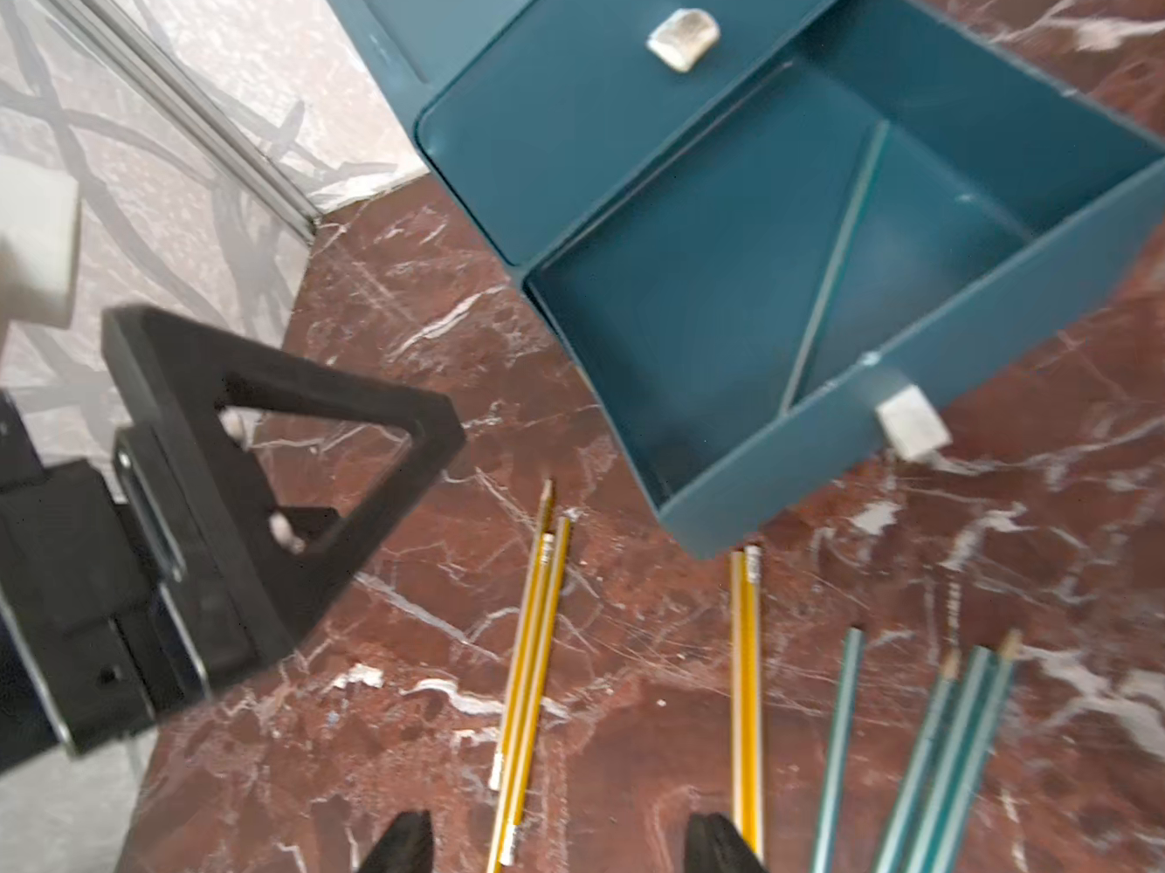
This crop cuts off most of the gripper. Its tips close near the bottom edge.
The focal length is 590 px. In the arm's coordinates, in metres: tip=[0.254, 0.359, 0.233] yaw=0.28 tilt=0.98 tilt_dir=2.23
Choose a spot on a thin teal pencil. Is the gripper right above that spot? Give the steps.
Thin teal pencil: pixel (831, 791)
Going straight down, the gripper lands at: (792, 803)
Offset right in the image ≈ 0.019 m
Offset up in the image ≈ 0.005 m
Image right, in the arm's axes = (cos(yaw), sin(yaw)) = (cos(0.28), sin(0.28)) = (0.961, 0.276)
Image up, in the arm's axes = (-sin(yaw), cos(yaw)) = (-0.276, 0.961)
Move = offset right × image right + offset up × image up = 0.019 × (0.961, 0.276) + 0.005 × (-0.276, 0.961) = (0.017, 0.010) m
Target = tip + move = (0.254, 0.359) + (0.017, 0.010) = (0.271, 0.369) m
Length of the move = √(0.017² + 0.010²) = 0.01972 m
Lined up (within 0.02 m)? 0.01972 < 0.02, so yes
